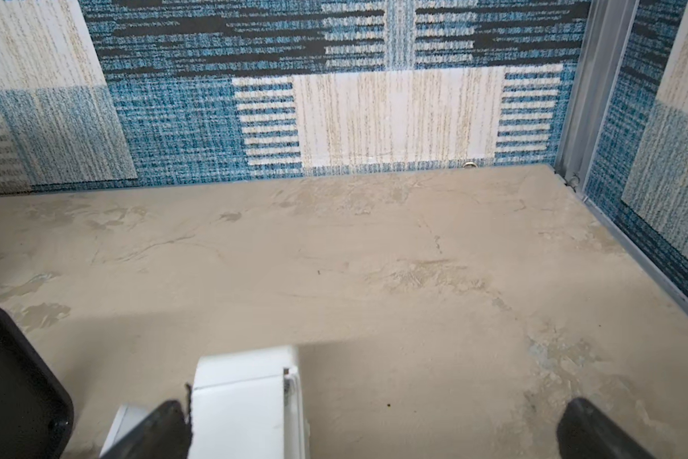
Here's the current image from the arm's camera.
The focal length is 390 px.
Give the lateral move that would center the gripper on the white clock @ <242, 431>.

Left by 5.4 centimetres

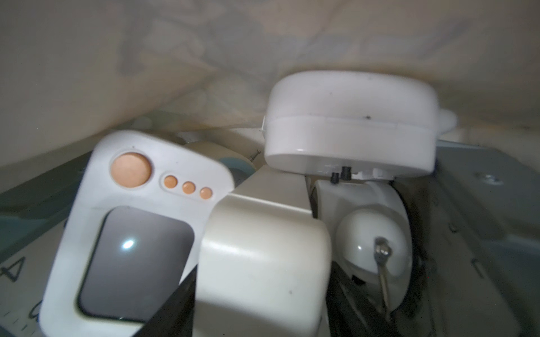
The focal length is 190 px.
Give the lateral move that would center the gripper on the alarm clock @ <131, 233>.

Left by 6.3 centimetres

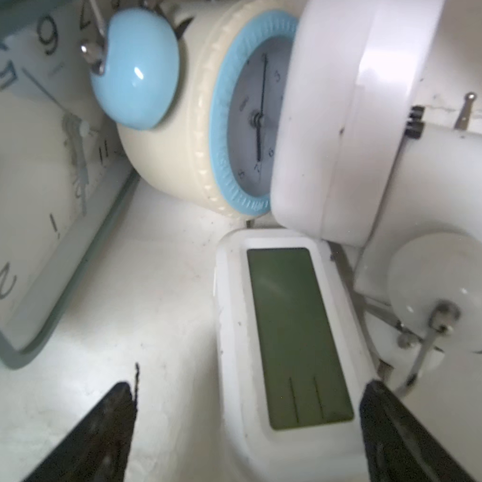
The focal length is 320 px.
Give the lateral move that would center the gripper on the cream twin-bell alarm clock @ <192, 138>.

Left by 2.0 centimetres

